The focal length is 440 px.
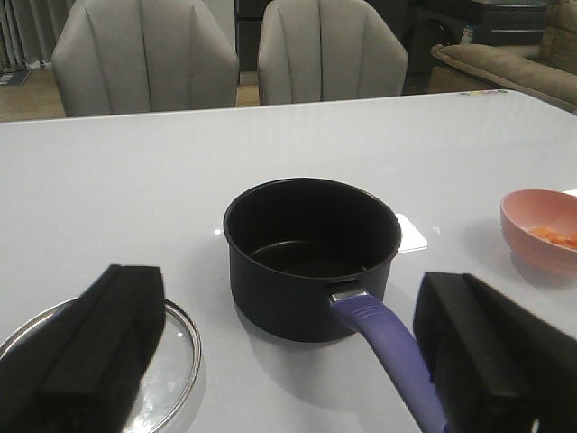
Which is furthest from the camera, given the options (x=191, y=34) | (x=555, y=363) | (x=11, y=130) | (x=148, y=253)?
(x=191, y=34)

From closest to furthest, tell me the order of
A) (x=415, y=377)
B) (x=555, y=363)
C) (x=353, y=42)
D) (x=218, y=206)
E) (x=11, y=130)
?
(x=555, y=363) → (x=415, y=377) → (x=218, y=206) → (x=11, y=130) → (x=353, y=42)

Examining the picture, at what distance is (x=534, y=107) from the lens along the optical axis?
100.4 centimetres

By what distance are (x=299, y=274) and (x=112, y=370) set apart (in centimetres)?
41.0

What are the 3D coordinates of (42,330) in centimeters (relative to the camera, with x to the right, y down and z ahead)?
(-4.5, 2.4, 8.1)

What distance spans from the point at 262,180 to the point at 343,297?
1.118 feet

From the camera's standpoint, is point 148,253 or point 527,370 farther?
point 148,253

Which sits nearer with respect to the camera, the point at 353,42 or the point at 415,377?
the point at 415,377

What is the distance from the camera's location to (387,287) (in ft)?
1.543

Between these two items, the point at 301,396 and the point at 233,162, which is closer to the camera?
the point at 301,396

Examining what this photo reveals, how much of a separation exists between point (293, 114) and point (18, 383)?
0.860 meters

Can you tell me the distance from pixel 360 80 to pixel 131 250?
1066 millimetres

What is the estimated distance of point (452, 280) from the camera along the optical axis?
0.100 meters

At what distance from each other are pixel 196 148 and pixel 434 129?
1.513 ft

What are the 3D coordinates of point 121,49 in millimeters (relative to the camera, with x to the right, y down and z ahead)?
(-458, -401, 1214)

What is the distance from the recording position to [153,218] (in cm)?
56.5

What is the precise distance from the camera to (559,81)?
1.461m

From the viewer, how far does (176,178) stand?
656 mm

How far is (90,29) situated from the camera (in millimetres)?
1159

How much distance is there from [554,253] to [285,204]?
27.9cm

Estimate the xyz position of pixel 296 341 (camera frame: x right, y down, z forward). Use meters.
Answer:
(0.006, 0.132, 0.405)

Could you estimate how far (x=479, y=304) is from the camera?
9.1 centimetres

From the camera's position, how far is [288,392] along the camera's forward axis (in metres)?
0.363
